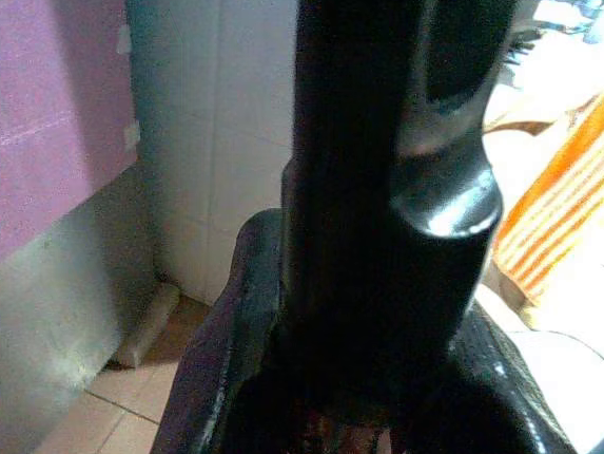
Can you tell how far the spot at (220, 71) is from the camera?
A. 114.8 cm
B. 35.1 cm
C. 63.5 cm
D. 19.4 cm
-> C
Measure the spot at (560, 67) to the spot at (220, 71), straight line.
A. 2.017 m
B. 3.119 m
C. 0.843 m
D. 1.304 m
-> C
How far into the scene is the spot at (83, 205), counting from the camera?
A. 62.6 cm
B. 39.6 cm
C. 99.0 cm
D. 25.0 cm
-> A
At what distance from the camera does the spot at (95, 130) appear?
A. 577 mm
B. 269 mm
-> A
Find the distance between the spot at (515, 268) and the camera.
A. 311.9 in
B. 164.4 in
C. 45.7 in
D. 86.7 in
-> C
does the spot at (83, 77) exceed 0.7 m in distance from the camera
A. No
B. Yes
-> A
